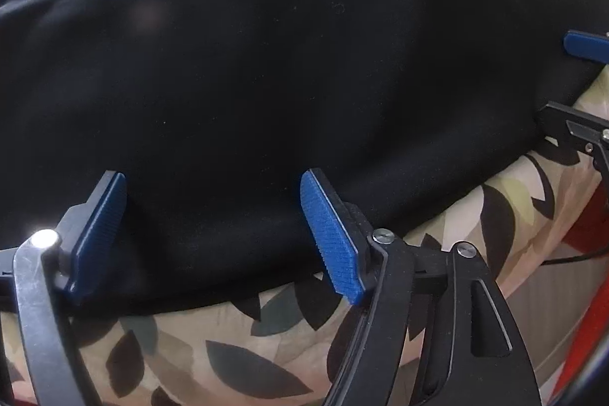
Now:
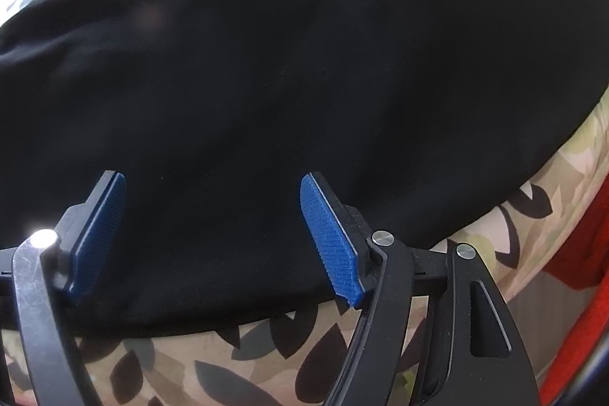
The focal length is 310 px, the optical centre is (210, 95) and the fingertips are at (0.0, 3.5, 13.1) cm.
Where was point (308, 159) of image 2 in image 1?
[323, 104]
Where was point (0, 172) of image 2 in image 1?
out of view
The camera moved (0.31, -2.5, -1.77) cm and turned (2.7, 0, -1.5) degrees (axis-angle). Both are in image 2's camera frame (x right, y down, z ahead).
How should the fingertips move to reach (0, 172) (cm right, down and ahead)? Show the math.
Same point in image 1: out of view, so can't triangulate
Depth by eye ≈ 15.6 cm
Right of the camera ≈ -13.1 cm
Down from the camera ≈ 4.8 cm
From the fingertips = (right, down, depth) − fingertips = (-13.1, 4.8, 15.6) − (0.0, 3.5, 13.1) = (-13.1, 1.3, 2.5) cm
Between the fingers? no
